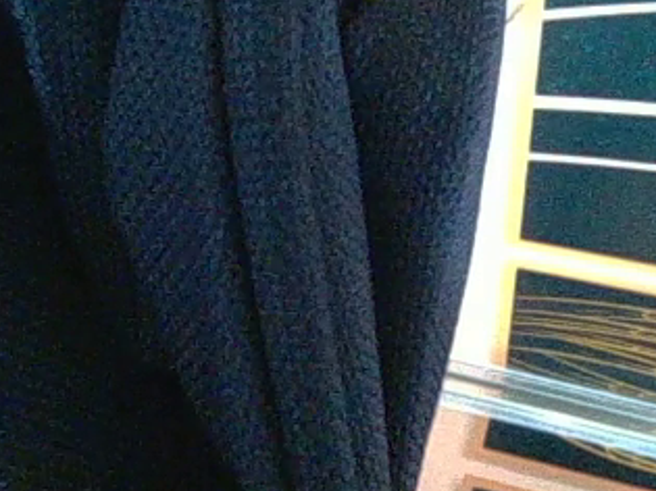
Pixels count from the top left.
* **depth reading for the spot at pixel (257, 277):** 2.6 inches
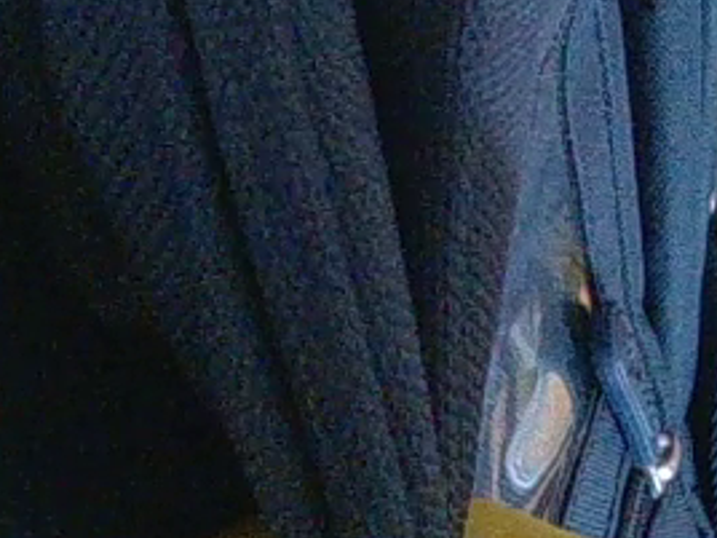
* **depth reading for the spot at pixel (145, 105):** 2.7 inches
